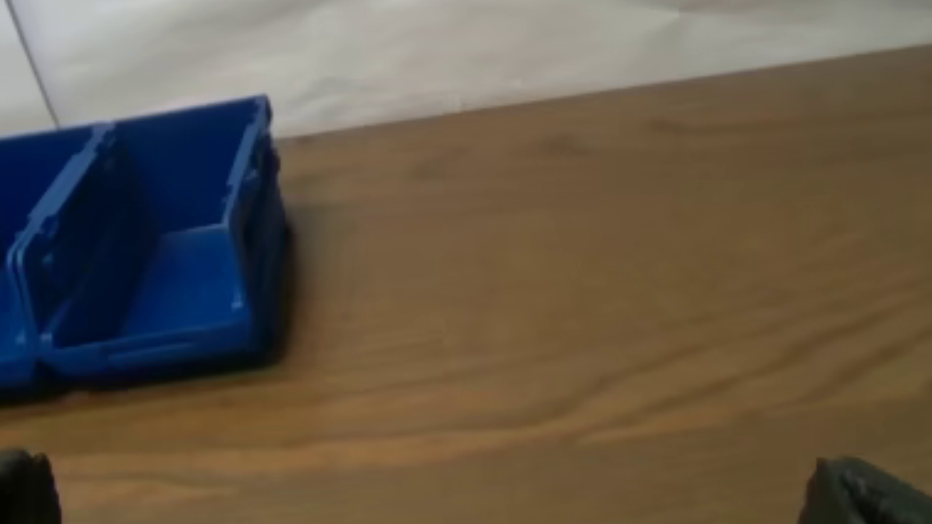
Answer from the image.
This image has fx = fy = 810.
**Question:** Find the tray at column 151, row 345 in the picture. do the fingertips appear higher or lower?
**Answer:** lower

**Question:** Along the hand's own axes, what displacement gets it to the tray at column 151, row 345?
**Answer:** left by 13.5 centimetres; down by 15.3 centimetres; forward by 21.7 centimetres

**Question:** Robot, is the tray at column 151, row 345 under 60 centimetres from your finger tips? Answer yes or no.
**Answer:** yes

